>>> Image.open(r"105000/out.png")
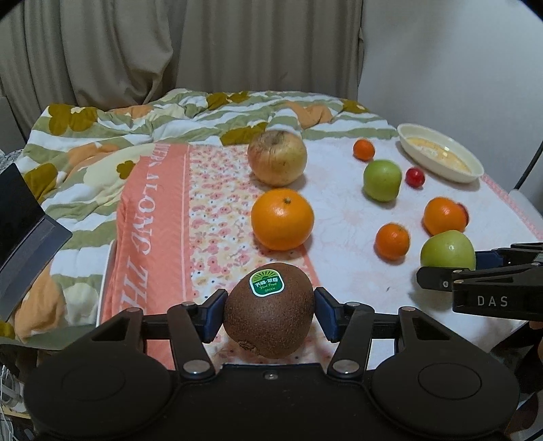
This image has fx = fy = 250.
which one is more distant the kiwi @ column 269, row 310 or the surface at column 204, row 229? the surface at column 204, row 229
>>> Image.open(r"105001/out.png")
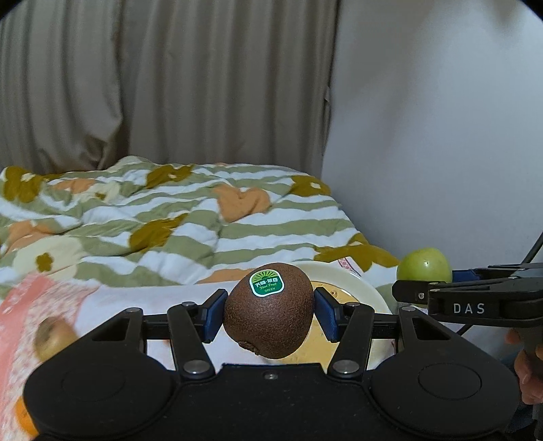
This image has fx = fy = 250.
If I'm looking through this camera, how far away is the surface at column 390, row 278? roughly 557 mm
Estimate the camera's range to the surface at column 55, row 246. roughly 566 mm
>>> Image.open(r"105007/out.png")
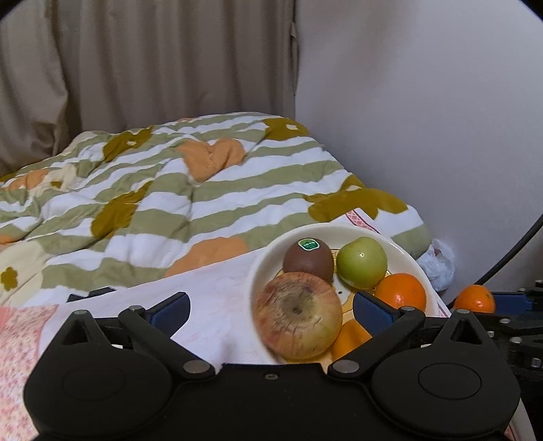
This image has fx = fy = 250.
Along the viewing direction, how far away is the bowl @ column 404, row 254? roughly 267 mm
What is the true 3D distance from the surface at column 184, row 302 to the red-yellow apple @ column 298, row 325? roughly 87 mm
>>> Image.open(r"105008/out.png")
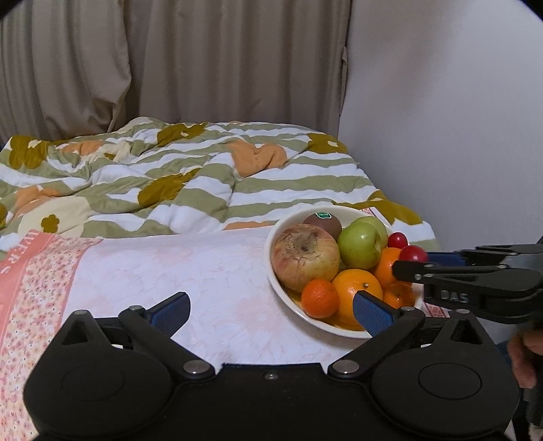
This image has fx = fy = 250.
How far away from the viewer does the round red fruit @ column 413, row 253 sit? roughly 207 mm
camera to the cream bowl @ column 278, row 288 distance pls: roughly 245 mm
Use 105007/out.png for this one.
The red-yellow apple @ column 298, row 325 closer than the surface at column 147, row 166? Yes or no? yes
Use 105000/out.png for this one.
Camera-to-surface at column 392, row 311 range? roughly 197 mm
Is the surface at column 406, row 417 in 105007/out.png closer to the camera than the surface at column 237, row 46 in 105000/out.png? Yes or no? yes
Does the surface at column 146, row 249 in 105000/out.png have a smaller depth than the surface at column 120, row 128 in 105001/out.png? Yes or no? yes
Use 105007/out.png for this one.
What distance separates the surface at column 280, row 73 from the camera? roughly 1095 mm
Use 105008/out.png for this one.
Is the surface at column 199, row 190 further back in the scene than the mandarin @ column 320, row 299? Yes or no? yes
